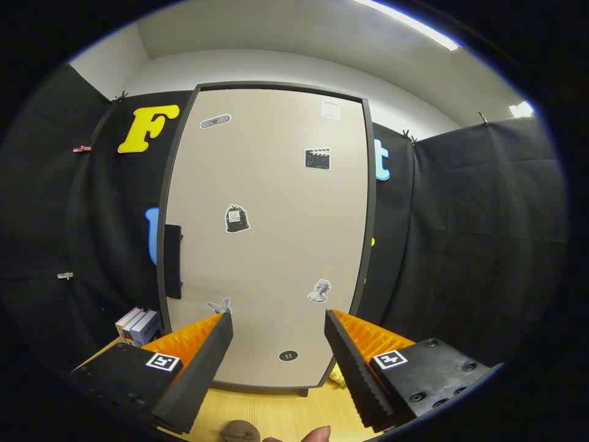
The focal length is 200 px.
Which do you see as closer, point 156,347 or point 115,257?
point 156,347

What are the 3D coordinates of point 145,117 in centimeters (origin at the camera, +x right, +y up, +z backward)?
(-72.0, 61.0, -66.2)

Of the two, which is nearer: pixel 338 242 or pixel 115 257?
pixel 338 242

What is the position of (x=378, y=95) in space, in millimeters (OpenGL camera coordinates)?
(630, 1048, -1092)

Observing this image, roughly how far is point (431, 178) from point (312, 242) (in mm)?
1014

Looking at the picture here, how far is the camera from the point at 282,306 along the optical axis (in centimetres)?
31.2

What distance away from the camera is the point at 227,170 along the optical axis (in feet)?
0.984

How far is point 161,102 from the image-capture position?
681mm

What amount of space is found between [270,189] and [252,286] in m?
0.180

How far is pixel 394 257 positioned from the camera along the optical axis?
41.45 inches

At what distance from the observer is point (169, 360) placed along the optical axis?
0.056m

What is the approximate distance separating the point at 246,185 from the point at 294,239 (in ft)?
0.404

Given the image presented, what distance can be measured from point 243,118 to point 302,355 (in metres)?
0.533

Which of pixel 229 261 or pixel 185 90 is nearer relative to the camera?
pixel 229 261

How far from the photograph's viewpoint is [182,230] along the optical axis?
29.0 cm

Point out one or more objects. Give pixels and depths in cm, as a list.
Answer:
- cabinet door [274,245]: 30.9 cm

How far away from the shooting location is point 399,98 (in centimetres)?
114.1

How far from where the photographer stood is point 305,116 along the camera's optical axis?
31.4 cm
